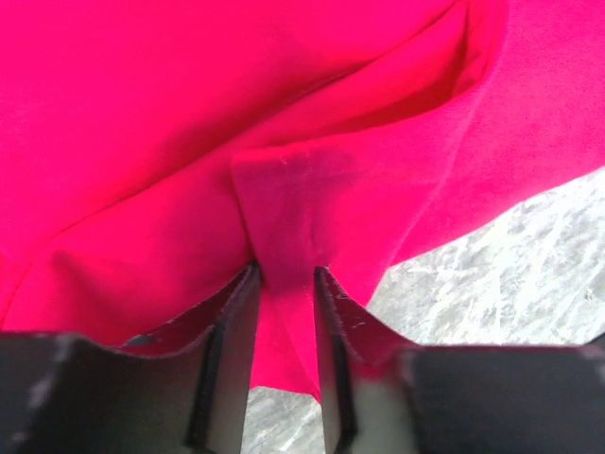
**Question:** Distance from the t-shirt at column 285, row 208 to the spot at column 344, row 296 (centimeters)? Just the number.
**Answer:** 4.6

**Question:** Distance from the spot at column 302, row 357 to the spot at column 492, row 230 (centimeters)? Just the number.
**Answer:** 12.7

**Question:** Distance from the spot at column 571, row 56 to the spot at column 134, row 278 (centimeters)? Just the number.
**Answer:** 21.0

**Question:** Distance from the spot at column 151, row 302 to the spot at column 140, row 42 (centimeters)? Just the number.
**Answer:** 8.7

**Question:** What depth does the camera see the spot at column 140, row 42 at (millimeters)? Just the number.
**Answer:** 103

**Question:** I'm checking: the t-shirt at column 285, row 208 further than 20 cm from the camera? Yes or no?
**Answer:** No

